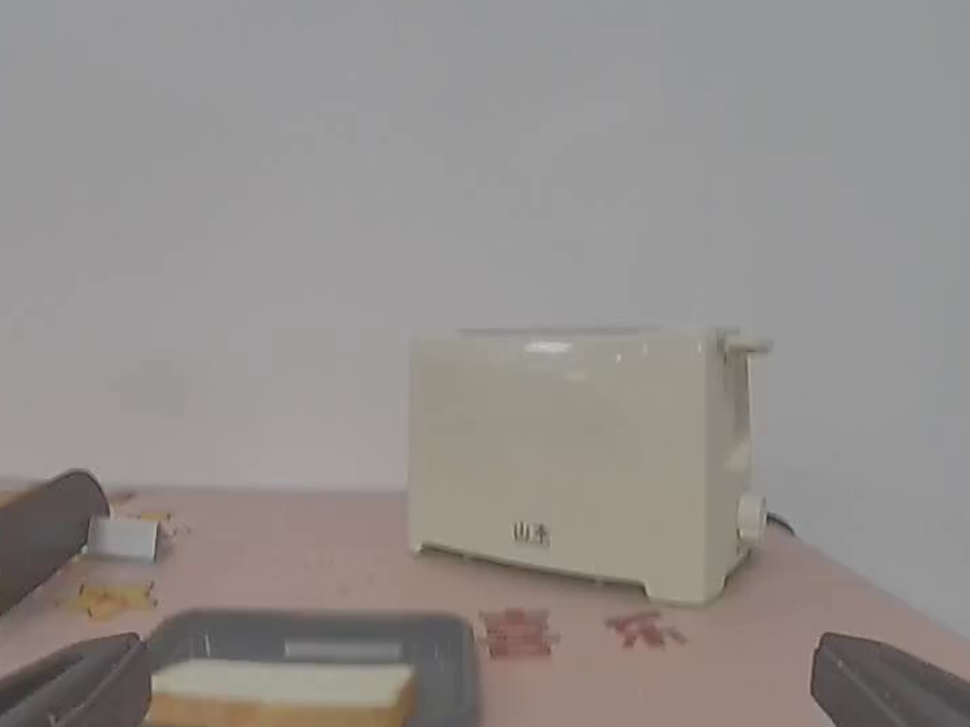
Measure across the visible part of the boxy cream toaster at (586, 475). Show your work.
Real size ~ 14.5 cm
Endpoints: (584, 575), (589, 330)
Size in the image = sqrt((589 - 584)**2 + (575 - 330)**2) = 245 px
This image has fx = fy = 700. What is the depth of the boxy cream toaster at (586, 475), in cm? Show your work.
Distance from the camera = focal length * real size / size in the image = 700 * 14.5 / 245 = 41.4 cm
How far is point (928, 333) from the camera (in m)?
0.684
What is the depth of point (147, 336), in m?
0.670
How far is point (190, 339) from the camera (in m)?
0.671
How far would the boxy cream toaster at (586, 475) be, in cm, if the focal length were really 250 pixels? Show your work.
Distance from the camera = focal length * real size / size in the image = 250 * 14.5 / 245 = 14.8 cm
